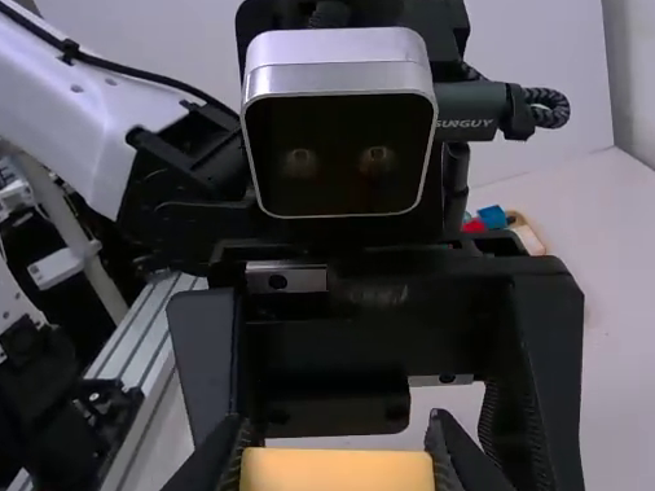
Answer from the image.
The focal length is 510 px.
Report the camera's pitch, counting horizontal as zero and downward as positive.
around 27 deg
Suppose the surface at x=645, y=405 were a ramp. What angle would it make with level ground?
around 0 deg
